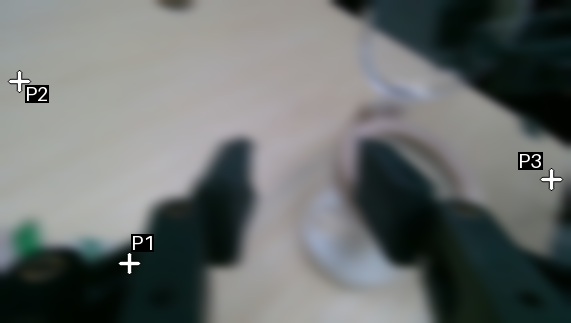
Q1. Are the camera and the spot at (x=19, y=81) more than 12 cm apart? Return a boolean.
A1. True

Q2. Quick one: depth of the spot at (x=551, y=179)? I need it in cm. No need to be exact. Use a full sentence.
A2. Measured from the camera, the spot at (x=551, y=179) is 33 cm away.

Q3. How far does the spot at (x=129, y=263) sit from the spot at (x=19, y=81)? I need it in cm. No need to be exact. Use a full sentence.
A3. Measured point to point, the spot at (x=19, y=81) and the spot at (x=129, y=263) are 29 cm apart.

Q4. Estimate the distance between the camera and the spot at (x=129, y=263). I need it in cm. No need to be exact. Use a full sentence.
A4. The depth of the spot at (x=129, y=263) is 7 cm.

